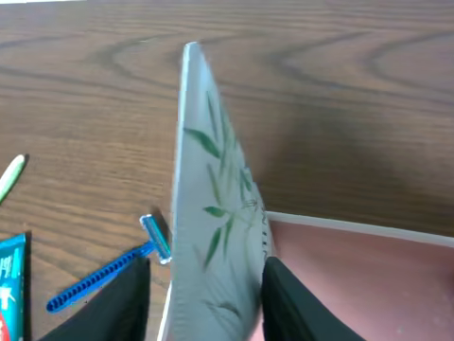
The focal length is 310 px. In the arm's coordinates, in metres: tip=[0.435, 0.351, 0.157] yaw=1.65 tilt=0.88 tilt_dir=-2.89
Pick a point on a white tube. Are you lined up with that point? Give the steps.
White tube: at (208, 170)
Where the gripper would land if lowered straight down: (204, 281)
Error right in the image ≈ 0.006 m
Error up in the image ≈ 0.025 m
Image right, in the arm's axes = (cos(yaw), sin(yaw)) = (cos(1.65), sin(1.65)) = (-0.079, 0.997)
Image up, in the arm's axes = (-sin(yaw), cos(yaw)) = (-0.997, -0.079)
Move = error right × image right + error up × image up = 0.006 × (-0.079, 0.997) + 0.025 × (-0.997, -0.079) = (-0.025, 0.004) m
New position = tip + move = (0.435, 0.351) + (-0.025, 0.004) = (0.410, 0.355) m
Distance to move = √((-0.025)² + 0.004²) = 0.025 m
Lined up (within 0.02 m)? 0.025 ≥ 0.02, so no
